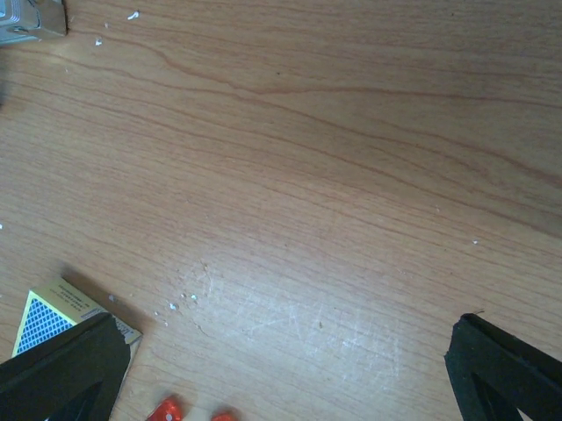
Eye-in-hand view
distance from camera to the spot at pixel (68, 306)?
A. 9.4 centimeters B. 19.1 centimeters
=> B
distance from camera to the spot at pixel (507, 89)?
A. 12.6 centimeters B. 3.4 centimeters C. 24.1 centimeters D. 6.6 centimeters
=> A
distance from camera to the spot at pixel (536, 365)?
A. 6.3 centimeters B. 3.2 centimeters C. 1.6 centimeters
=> A
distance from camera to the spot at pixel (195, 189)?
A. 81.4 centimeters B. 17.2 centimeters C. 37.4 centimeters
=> B
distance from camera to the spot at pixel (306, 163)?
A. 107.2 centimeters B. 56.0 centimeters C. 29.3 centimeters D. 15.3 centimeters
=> D
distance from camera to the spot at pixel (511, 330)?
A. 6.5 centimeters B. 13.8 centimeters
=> B
